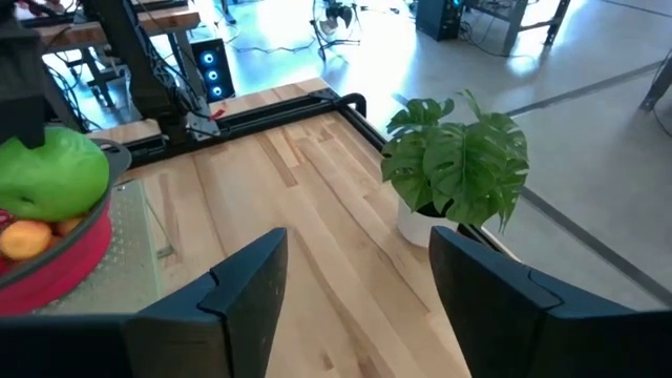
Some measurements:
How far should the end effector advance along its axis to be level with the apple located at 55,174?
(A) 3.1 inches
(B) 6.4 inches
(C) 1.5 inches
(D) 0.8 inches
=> B
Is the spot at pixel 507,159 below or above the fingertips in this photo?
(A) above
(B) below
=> A
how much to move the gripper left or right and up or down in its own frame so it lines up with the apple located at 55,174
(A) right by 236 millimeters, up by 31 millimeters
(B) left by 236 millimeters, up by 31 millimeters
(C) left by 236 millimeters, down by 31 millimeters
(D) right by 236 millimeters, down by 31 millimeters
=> C
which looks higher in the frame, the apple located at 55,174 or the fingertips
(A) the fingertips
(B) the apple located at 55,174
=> B
